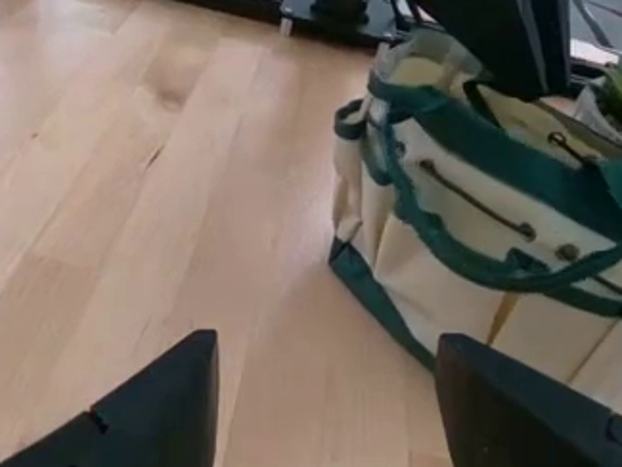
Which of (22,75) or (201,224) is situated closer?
(201,224)

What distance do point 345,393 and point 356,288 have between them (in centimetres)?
7.5

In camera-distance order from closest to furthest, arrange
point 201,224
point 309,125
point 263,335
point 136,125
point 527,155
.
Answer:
point 527,155
point 263,335
point 201,224
point 136,125
point 309,125

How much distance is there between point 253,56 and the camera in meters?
0.61

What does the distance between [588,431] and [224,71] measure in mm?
545

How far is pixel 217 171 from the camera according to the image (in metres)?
0.46

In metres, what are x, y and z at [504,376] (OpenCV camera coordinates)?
(0.027, 0.020, 0.087)

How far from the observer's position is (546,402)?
7.8 centimetres

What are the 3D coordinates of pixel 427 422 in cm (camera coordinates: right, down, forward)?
(6.3, 10.2, 33.8)

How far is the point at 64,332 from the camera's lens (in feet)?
1.06

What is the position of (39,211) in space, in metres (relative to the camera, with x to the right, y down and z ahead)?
(-0.173, -0.014, 0.388)

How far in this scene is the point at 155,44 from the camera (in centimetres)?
58.5

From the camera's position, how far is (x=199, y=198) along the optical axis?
434 millimetres

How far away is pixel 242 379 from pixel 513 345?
0.458ft

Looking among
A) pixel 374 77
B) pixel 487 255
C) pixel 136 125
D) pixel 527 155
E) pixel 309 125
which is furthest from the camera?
pixel 309 125

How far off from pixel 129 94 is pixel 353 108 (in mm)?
232

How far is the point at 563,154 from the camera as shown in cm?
26.5

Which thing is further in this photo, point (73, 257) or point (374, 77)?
point (73, 257)

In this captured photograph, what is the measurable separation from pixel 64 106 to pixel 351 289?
10.57 inches

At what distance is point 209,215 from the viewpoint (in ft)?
1.39

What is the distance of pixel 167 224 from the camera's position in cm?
40.6

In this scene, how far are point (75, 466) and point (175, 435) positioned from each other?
16mm

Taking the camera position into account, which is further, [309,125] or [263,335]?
[309,125]
